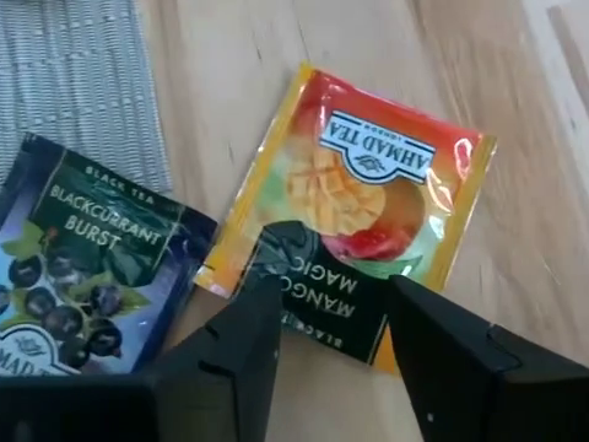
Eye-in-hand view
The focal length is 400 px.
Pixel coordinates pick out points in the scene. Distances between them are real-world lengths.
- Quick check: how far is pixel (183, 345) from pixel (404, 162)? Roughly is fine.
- 0.08 metres
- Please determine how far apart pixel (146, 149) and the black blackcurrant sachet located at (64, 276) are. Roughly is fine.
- 0.04 metres
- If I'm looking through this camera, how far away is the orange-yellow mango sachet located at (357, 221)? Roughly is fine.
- 0.12 metres
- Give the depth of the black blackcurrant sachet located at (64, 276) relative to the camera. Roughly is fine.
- 0.12 metres
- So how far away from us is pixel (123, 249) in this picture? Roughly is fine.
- 0.12 metres
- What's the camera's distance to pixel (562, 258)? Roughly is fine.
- 0.12 metres
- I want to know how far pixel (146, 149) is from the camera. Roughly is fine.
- 0.13 metres
